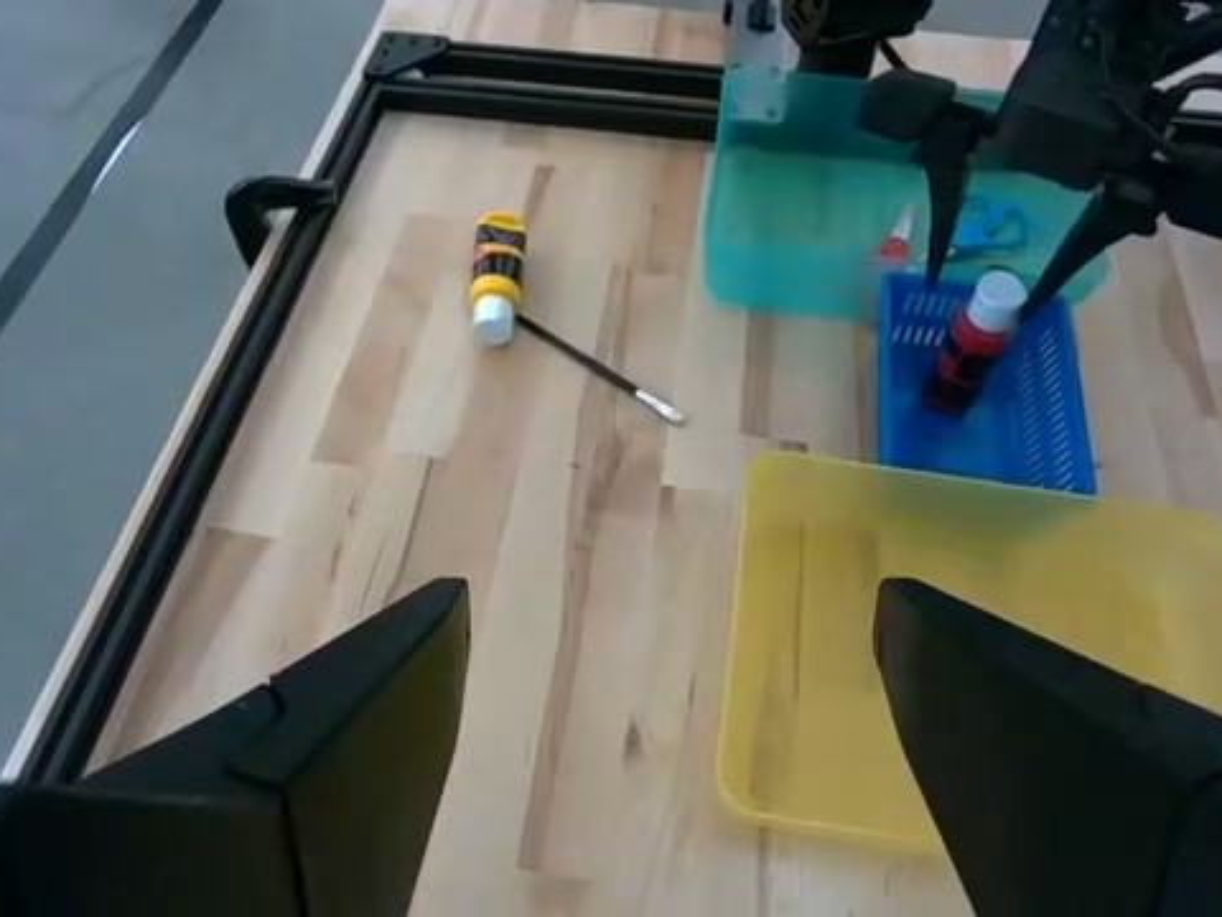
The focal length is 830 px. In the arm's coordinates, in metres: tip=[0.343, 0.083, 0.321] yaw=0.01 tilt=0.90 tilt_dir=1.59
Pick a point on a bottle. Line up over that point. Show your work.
Bottle: at (978, 324)
Spot straight below the gripper: (636, 871)
Gap right in the image ≈ 0.199 m
Gap up in the image ≈ 0.273 m
Image right, in the arm's axes = (cos(yaw), sin(yaw)) = (cos(0.01), sin(0.01)) = (1.000, 0.010)
Image up, in the arm's axes = (-sin(yaw), cos(yaw)) = (-0.010, 1.000)
Move = gap right · image right + gap up · image up = 0.199 · (1.000, 0.010) + 0.273 · (-0.010, 1.000) = (0.196, 0.275) m
New position = tip + move = (0.343, 0.083) + (0.196, 0.275) = (0.539, 0.358) m
Length of the move = √(0.196² + 0.275²) = 0.338 m
Already lined up (within 0.02 m)? 0.338 ≥ 0.02, so no
